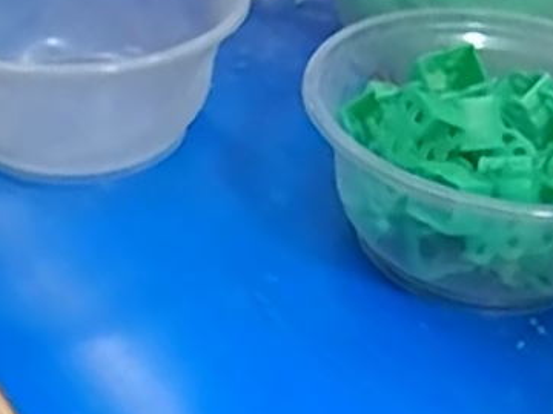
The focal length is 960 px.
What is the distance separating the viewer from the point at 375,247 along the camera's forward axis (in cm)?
33.0

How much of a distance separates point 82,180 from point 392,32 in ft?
0.439

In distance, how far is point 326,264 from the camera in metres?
0.345

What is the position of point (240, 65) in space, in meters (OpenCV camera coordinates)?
(-0.017, -0.068, 0.460)

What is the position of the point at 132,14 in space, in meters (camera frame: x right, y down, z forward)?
(-0.063, -0.085, 0.427)

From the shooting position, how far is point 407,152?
1.011 ft

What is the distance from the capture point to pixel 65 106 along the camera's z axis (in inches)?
13.97

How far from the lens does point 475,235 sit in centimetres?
30.3

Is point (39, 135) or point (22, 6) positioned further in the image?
point (22, 6)

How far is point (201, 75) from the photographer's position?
0.372 meters

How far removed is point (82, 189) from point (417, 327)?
0.475 feet

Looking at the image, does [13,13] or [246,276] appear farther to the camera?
[13,13]

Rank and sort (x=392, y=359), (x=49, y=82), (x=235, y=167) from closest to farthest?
(x=392, y=359), (x=49, y=82), (x=235, y=167)

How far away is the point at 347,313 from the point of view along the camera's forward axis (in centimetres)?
32.4

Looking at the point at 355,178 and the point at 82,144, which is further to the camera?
the point at 82,144

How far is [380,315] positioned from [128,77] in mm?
126

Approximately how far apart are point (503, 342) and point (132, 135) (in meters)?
0.160

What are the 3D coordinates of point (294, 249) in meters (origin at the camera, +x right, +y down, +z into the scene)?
(0.006, 0.015, 0.349)

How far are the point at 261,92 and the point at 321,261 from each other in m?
0.126

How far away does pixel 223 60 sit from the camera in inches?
17.99

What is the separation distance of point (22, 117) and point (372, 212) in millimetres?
137

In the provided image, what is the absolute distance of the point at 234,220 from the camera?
35.8 centimetres

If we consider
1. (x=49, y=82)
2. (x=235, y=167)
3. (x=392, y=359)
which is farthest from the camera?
(x=235, y=167)
